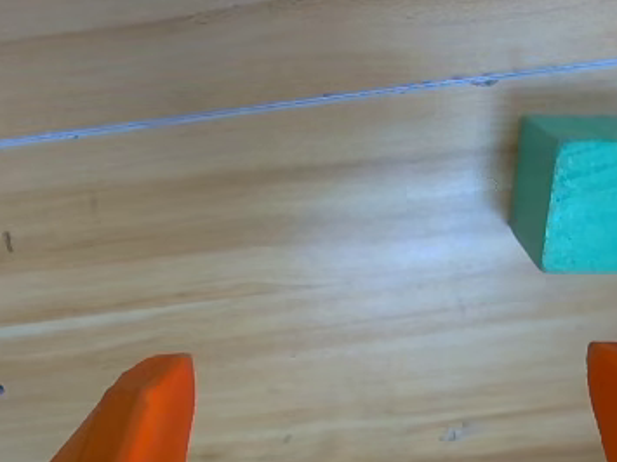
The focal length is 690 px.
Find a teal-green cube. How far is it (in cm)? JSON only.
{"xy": [600, 190], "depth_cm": 19.7}
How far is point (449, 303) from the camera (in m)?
0.258
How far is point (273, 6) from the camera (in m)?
0.209
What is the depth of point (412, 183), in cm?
23.6
